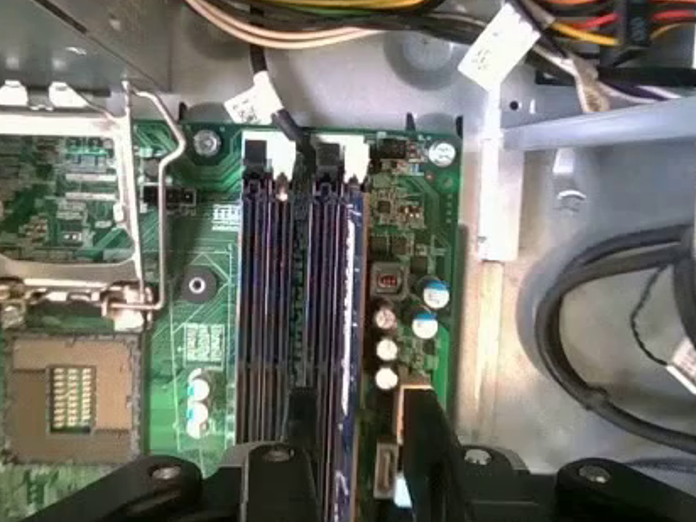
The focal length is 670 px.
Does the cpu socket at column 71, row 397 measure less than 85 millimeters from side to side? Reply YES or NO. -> YES.
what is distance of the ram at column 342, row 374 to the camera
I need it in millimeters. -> 193
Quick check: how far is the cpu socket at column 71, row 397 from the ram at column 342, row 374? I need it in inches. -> 3.3
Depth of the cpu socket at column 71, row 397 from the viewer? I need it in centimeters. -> 20.6
